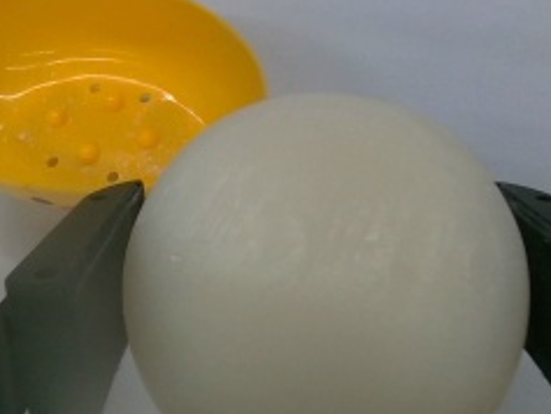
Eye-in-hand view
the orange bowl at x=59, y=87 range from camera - 181 millimeters
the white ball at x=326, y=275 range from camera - 63 millimeters
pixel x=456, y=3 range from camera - 208 millimeters
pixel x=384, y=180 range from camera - 68 millimeters
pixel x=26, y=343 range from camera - 66 millimeters
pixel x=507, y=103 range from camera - 189 millimeters
